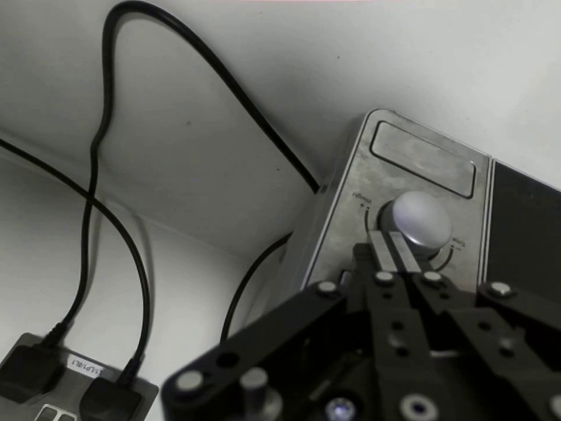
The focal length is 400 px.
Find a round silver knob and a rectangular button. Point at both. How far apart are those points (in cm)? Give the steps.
Round silver knob: at (420, 219), depth ≈ 18.0 cm
Rectangular button: at (422, 158), depth ≈ 21.6 cm
Difference across the image ≈ 3.4 cm
Depth difference = 21.6 - 18.0 = 3.6 cm
Distance = √(difference across the image² + depth difference²) = √(3.4² + 3.6²) = 5.0 cm
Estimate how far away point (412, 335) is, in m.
0.089
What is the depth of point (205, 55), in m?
0.256
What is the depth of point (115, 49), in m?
0.281
